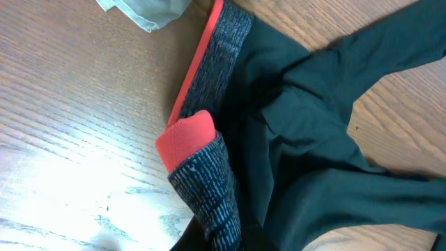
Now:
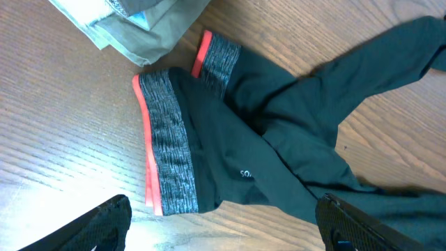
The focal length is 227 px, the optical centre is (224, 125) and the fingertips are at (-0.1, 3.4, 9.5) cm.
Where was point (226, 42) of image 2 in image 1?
[239, 11]
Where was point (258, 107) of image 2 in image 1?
[269, 82]
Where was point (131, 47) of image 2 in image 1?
[138, 9]
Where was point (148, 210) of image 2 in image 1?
[155, 183]
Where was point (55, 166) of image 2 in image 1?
[60, 134]
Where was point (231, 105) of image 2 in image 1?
[240, 80]
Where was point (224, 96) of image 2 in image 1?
[232, 70]
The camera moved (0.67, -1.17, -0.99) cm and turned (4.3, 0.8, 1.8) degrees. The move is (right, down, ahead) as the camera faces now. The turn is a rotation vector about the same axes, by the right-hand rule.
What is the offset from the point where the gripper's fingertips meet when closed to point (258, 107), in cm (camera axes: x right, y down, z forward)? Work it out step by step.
Match in image 1: (269, 82)
Lens distortion: small
Without the rotation = (269, 82) rotated by (-4.3, -0.8, -1.8) degrees = (264, 98)
Disparity in y = 98 - 107 = -9 px, too small to triangulate
Depth ≈ 28.7 cm
Right of the camera ≈ 4.2 cm
Down from the camera ≈ -2.4 cm
From the fingertips = (right, down, depth) - fingertips = (4.2, -2.4, 28.7) - (-0.1, 3.4, 9.5) = (4.3, -5.8, 19.2) cm
Between the fingers? no
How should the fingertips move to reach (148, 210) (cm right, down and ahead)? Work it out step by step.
Match in image 1: (155, 183)
Lens distortion: small
Without the rotation = (155, 183) rotated by (-4.3, -0.8, -1.8) degrees = (152, 204)
Disparity in y = 204 - 210 = -6 px, too small to triangulate
Depth ≈ 25.1 cm
Right of the camera = (x - centre x) · depth / focal length = (148 - 224) · 25.1 / 227 = -8.4 cm
Down from the camera = (y - centre y) · depth / focal length = (210 - 125) · 25.1 / 227 = 9.4 cm
From the fingertips = (right, down, depth) - fingertips = (-8.4, 9.4, 25.1) - (-0.1, 3.4, 9.5) = (-8.3, 6.0, 15.6) cm
Between the fingers? no
